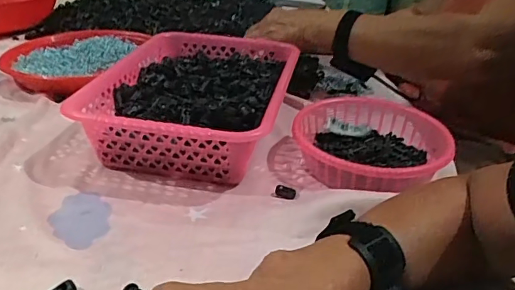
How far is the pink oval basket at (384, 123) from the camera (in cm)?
56.4
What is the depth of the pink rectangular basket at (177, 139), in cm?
61.4
